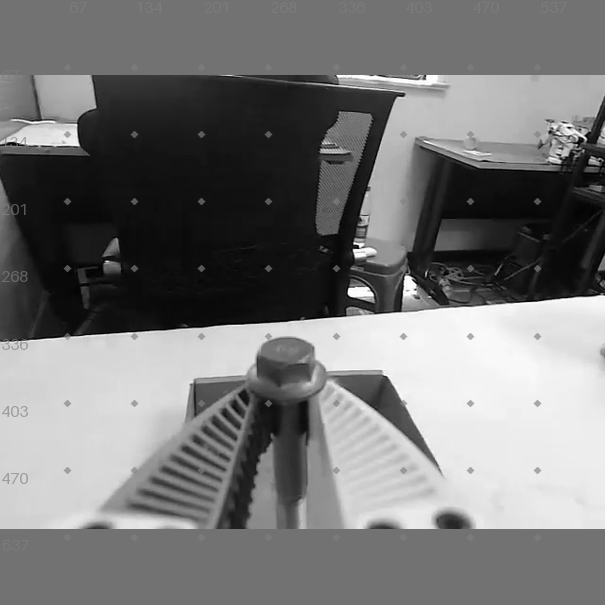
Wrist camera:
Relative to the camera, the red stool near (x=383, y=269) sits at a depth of 51.9 inches.
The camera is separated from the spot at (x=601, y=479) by 13.6 inches.
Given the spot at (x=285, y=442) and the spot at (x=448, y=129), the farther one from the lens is the spot at (x=448, y=129).
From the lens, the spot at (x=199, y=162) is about 25.4 inches away.
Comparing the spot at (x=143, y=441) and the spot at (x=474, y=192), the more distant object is the spot at (x=474, y=192).
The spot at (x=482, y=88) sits 76.5 inches from the camera.
